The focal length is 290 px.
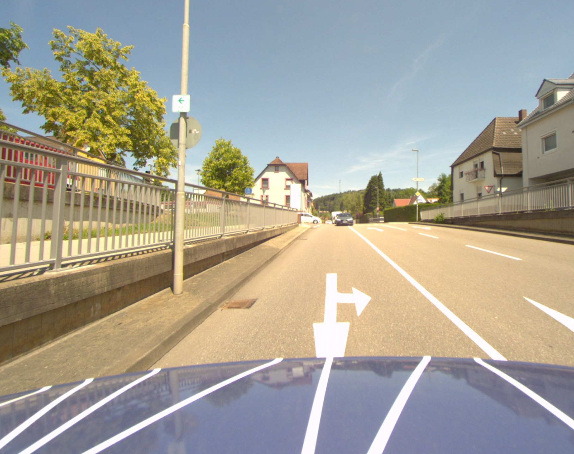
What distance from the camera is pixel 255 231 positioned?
11823 mm

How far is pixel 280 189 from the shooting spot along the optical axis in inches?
1877

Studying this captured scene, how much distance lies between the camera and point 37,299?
328 cm

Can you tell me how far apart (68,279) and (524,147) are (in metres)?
27.9

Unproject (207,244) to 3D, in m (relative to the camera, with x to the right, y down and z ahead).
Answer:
(-2.08, 0.45, 8.26)

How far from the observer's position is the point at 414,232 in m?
17.7

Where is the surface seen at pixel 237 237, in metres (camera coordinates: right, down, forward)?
(-1.63, 0.36, 10.41)

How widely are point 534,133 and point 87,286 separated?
2738 centimetres

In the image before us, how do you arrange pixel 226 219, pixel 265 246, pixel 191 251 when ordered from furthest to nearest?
pixel 265 246 > pixel 226 219 > pixel 191 251

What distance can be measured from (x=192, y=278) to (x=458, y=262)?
278 inches

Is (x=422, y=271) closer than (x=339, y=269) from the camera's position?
Yes

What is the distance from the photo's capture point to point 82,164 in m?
9.55

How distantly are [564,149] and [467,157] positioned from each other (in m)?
12.9

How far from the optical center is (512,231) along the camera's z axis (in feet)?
45.5

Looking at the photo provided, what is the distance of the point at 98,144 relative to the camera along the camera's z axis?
553 inches

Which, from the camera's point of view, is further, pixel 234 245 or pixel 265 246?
pixel 265 246

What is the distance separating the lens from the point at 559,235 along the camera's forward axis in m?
10.6

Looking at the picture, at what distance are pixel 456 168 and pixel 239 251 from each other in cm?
3222

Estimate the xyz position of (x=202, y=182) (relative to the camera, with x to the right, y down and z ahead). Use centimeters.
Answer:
(-815, -444, 3007)

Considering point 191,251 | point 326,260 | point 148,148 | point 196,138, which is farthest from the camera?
point 148,148

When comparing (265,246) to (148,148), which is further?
(148,148)

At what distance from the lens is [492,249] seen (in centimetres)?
968

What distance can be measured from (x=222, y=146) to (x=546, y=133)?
28.1 m
